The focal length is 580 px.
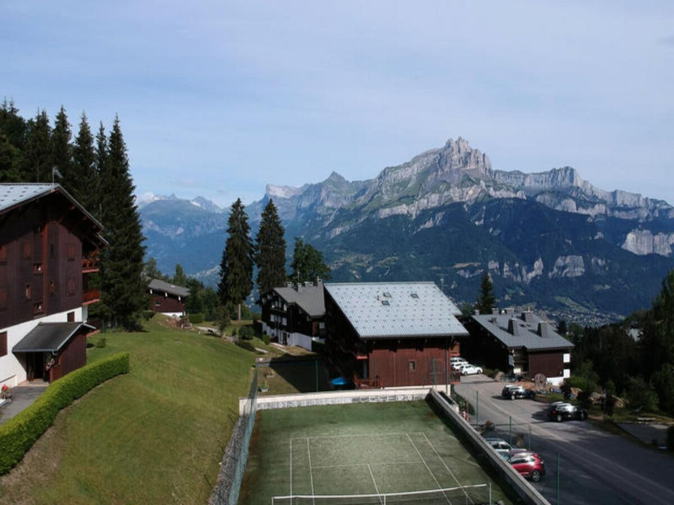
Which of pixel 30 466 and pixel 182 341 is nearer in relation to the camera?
pixel 30 466

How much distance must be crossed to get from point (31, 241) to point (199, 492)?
2025cm

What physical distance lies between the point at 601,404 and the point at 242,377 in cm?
3470

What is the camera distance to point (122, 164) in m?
65.7

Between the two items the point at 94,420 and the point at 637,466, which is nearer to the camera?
the point at 94,420

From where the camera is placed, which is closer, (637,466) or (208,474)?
(208,474)

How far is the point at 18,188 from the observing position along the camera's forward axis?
36.9m

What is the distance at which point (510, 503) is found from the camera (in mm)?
25500

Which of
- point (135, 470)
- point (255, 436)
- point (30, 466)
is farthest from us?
point (255, 436)

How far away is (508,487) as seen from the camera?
1067 inches

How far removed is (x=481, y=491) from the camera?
88.2 ft

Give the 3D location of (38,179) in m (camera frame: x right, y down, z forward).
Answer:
(-35.23, -8.65, 68.12)

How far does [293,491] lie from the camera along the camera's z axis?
90.1 ft

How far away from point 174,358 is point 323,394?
48.0 ft

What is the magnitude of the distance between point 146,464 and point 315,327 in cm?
5236

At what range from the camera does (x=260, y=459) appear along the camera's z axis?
3234 centimetres

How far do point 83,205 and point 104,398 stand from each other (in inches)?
1355

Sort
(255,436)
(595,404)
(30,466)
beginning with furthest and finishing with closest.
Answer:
(595,404) → (255,436) → (30,466)

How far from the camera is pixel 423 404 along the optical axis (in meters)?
42.5

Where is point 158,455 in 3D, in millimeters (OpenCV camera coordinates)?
(-8905, 10135, 28734)

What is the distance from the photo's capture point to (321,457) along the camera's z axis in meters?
32.0

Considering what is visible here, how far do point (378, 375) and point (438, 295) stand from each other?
9.65 metres

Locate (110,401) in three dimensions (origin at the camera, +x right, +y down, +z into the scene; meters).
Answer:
(-12.52, 8.26, 31.97)
